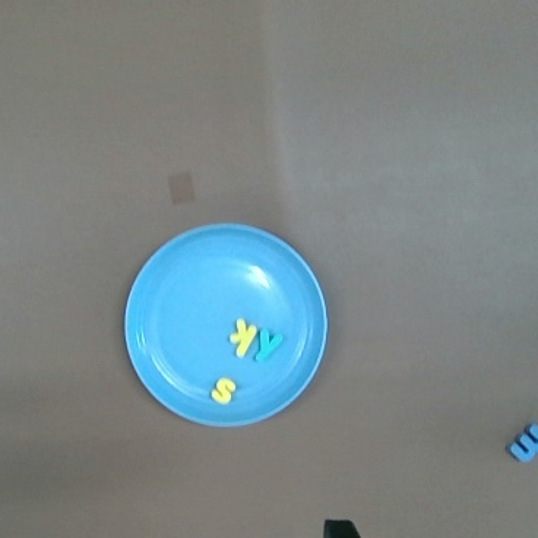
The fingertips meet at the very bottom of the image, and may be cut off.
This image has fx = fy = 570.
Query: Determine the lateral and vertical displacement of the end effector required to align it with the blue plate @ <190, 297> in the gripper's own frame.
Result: 0.6 centimetres to the right; 4.8 centimetres up
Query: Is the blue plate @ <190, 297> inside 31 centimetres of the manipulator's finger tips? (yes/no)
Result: No
